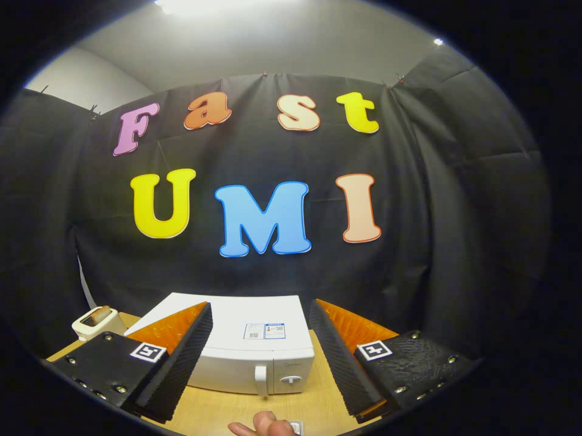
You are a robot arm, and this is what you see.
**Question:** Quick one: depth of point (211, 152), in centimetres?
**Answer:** 70.8 centimetres

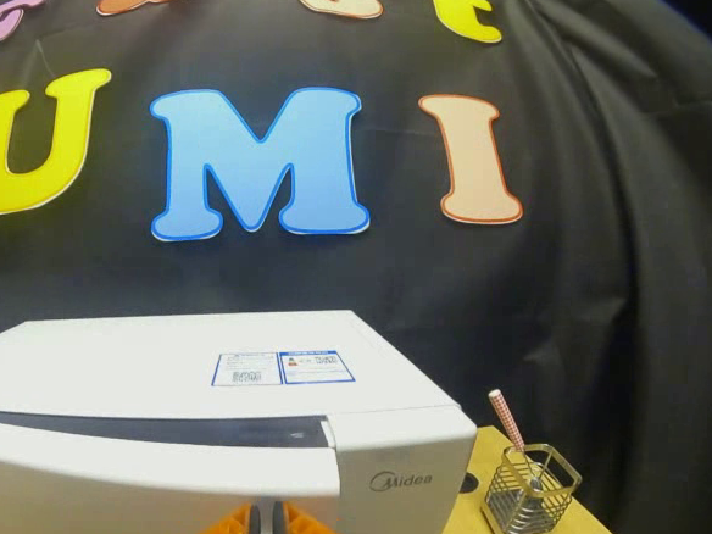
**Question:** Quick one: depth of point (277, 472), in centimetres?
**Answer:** 12.9 centimetres

